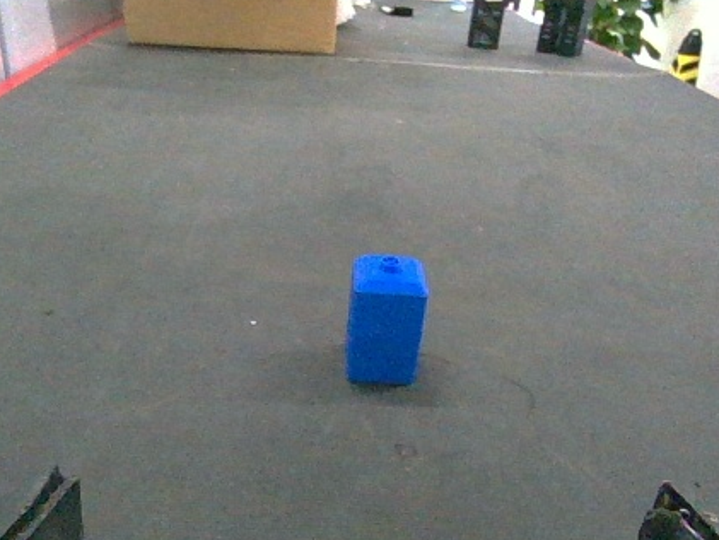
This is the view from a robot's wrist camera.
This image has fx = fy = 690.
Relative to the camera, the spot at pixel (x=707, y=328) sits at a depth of 55 cm.
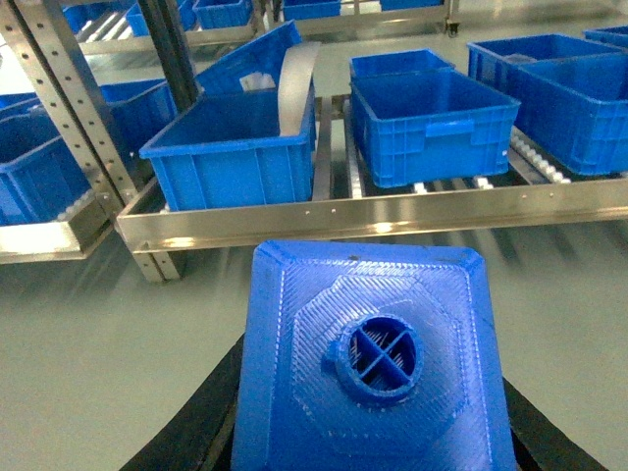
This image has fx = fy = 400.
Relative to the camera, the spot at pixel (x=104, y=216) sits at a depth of 106 cm.
